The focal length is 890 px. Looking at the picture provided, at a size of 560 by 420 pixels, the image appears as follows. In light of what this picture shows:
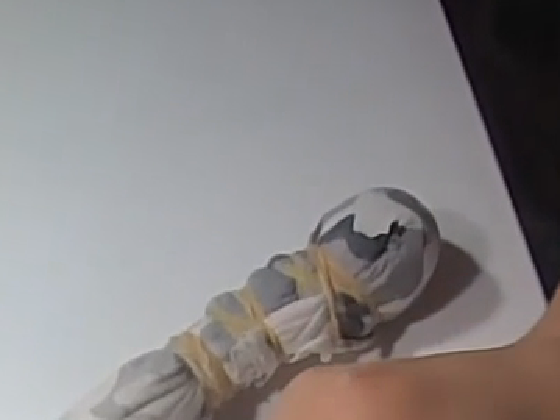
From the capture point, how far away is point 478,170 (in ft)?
2.628

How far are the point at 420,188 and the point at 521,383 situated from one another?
0.627 m

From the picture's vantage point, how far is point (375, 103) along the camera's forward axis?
748 millimetres

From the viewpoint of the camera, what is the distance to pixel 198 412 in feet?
0.967

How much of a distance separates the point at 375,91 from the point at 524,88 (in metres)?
0.283

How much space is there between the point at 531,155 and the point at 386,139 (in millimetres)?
248

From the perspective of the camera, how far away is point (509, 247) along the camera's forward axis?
1.184 feet

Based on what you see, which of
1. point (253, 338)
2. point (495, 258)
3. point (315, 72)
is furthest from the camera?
point (315, 72)

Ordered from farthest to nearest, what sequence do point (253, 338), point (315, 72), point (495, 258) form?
1. point (315, 72)
2. point (495, 258)
3. point (253, 338)

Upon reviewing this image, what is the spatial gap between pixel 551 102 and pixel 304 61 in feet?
1.174

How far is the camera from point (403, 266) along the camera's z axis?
320mm

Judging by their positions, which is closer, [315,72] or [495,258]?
[495,258]

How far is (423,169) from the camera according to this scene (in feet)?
2.570

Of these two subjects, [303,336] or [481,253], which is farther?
[481,253]

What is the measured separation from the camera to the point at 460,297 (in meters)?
0.349

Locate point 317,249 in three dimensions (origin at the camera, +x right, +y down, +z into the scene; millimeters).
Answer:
(14, 14, 324)

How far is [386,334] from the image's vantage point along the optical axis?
1.106 ft

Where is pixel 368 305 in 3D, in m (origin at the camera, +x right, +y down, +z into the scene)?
(0.032, 0.034, 0.320)

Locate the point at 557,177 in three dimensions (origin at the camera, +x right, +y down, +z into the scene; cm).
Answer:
(30.6, -3.6, 95.8)

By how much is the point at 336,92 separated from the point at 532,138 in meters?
0.303

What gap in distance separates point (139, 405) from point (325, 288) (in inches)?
3.02

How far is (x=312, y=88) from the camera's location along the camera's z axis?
2.464 ft
